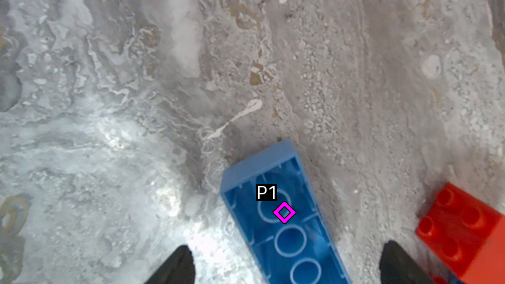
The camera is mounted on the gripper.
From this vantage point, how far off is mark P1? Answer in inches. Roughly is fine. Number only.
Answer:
4
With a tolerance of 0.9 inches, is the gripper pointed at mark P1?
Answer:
Yes
